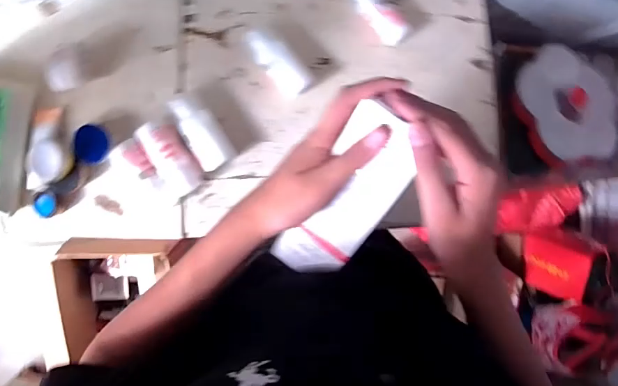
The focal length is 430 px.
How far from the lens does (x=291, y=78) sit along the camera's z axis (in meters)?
0.581

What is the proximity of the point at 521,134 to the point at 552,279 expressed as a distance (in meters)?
0.610

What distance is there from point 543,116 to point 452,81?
26.8cm

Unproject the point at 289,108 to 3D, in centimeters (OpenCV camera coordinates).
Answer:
(-2.7, -11.9, 59.7)

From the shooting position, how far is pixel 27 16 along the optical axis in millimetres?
546

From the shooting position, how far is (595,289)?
3.308 feet

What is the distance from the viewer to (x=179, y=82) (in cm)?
59.7

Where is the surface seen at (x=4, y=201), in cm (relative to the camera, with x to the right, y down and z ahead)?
(-46.0, 2.3, 53.3)

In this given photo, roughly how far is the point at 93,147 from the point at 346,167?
0.404 meters

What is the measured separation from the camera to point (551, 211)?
1.305 metres

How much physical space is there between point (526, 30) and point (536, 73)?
0.441 feet

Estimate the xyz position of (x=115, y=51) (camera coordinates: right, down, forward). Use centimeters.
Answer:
(-29.0, -21.1, 57.3)

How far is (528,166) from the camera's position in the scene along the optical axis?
32.19 inches

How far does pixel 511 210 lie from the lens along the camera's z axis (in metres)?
1.224

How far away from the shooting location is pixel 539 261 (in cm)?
118.9

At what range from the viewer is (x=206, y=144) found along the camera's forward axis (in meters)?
0.559
